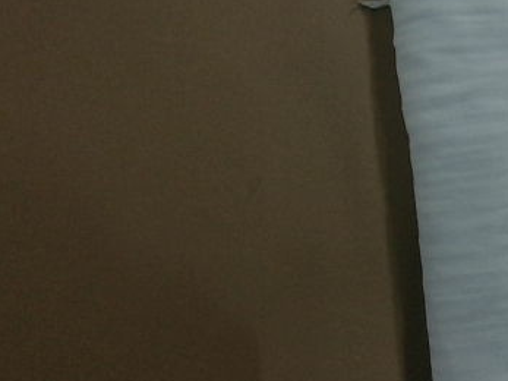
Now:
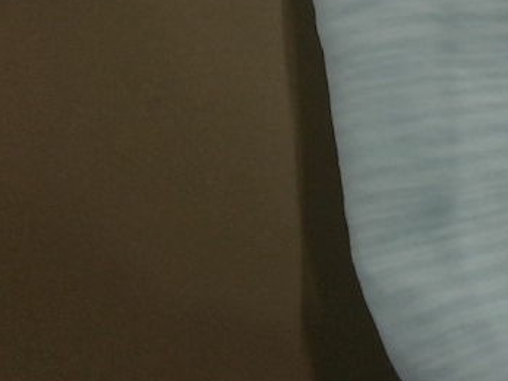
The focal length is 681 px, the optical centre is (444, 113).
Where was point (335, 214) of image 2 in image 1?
[426, 293]
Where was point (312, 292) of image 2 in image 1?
[405, 366]
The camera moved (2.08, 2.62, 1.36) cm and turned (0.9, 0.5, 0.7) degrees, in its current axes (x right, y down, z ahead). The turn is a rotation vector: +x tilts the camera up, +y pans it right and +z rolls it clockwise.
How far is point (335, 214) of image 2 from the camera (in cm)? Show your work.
Same point in image 1: (426, 293)
Lens distortion: small
With the camera's turn undone = (426, 293) rotated by (-0.9, -0.5, -0.7) degrees = (422, 305)
Parallax in y = 305 - 214 = 91 px
Pixels from centre = 305 - 113 = 192 px
Depth = (focal length × move down - pixels from centre × move ahead) / parallax = (681 × 2.62 - 192 × 1.36) / 91 = (1784.22 - 261.12) / 91 = 1523.1 / 91 = 16.7 cm
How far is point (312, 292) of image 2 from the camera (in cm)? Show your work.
Same point in image 1: (405, 366)
Lens distortion: small
With the camera's turn undone = (405, 366) rotated by (-0.9, -0.5, -0.7) degrees = (402, 379)
Parallax in x = 402 - 312 = 90 px
Pixels from centre = 402 - 444 = -42 px
Depth = (focal length × move right - pixels from centre × move ahead) / parallax = (681 × 2.08 - (-42) × 1.36) / 90 = (1416.48 - (-57.12)) / 90 = 1473.6 / 90 = 16.4 cm
